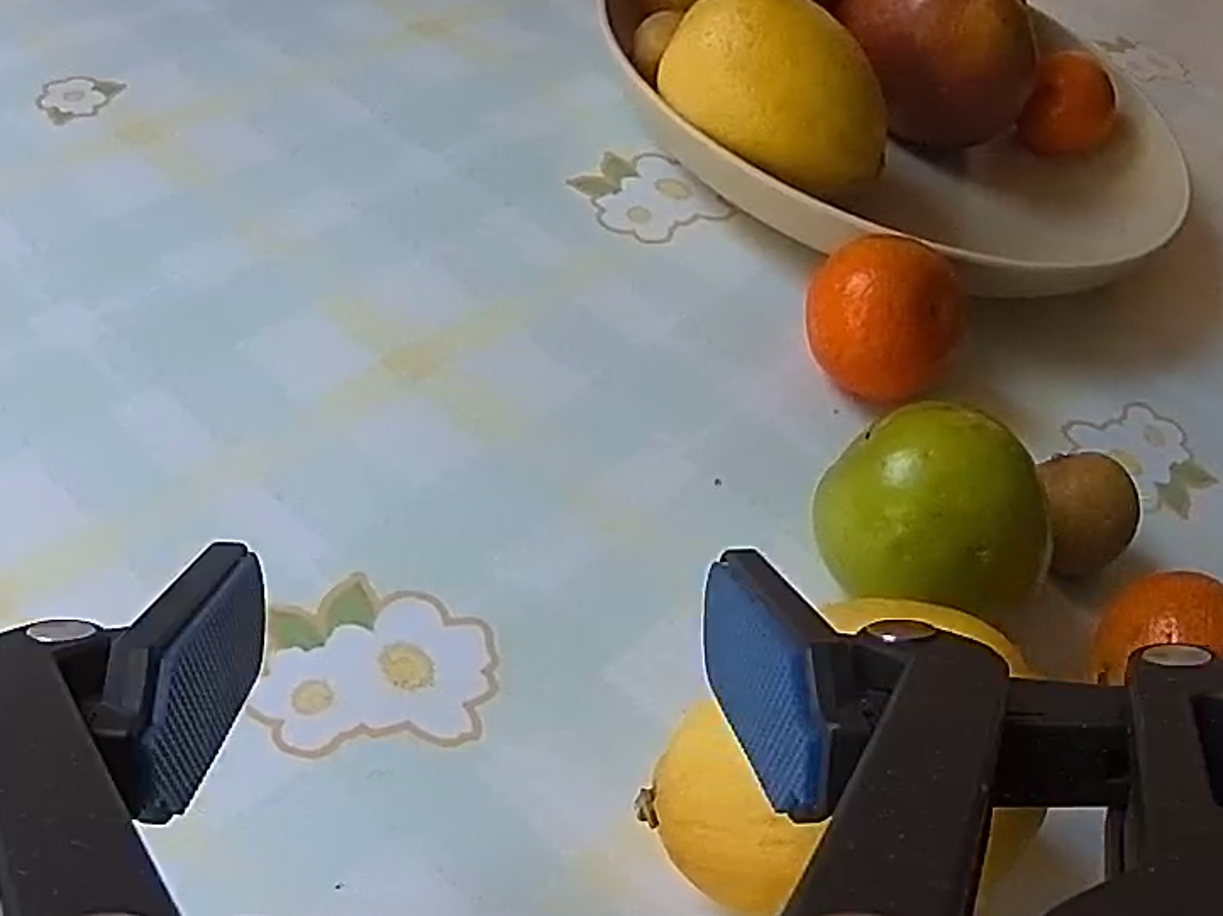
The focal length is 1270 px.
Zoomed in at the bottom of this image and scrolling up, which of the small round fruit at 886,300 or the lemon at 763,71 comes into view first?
the small round fruit

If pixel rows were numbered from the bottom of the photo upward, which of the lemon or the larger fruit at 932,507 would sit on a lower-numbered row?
the larger fruit

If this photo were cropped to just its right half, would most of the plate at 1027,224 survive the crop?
yes

